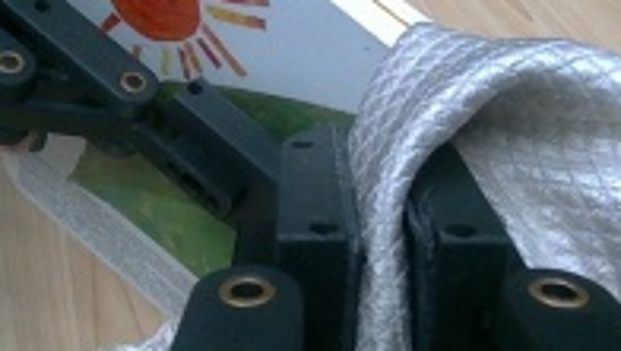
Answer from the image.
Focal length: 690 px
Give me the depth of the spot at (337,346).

7.9 cm.

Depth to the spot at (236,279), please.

Depth: 7.3 cm.

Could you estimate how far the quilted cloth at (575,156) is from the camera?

Approximately 9.5 cm.

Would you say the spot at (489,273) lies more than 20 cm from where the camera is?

No.

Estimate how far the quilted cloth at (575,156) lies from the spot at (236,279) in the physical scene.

Around 5.1 cm.

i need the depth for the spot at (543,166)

9.7 cm from the camera.

